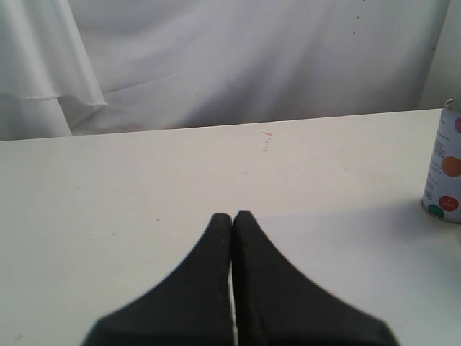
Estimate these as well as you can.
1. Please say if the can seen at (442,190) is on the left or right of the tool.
right
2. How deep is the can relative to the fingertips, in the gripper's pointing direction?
26.8 centimeters
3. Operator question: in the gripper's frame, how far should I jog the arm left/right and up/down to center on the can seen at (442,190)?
right 24.1 centimeters, down 10.7 centimeters
